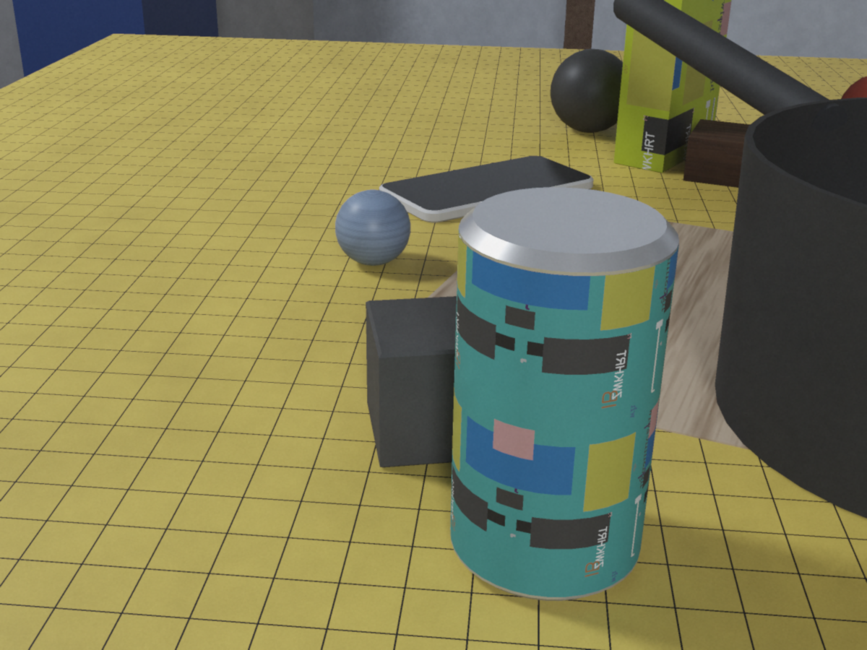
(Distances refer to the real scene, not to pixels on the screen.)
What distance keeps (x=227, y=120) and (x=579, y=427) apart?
2.112 ft

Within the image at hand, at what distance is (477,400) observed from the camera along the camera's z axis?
1.042 ft

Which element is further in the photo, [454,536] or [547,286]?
[454,536]

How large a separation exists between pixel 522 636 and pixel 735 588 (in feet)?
0.251

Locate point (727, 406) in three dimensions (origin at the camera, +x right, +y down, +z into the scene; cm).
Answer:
(12.4, 3.4, 43.9)

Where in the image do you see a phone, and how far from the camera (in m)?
[480,185], 0.704 m

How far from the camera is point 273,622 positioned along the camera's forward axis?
1.078 ft

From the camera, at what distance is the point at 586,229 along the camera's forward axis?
30.4 cm

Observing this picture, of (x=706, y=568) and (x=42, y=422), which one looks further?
(x=42, y=422)

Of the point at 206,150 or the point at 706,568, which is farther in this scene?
the point at 206,150

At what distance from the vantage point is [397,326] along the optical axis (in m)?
0.407

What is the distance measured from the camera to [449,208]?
0.661 m

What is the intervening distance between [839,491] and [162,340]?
31.1 cm

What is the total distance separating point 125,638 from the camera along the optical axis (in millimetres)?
322

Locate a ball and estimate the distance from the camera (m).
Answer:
(587, 90), 0.817 m

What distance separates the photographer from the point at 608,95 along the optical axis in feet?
2.685

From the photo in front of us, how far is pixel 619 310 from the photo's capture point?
29.2 cm

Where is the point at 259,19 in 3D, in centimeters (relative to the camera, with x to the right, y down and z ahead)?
(-59.4, -104.6, 355.9)

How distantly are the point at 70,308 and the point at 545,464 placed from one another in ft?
1.044
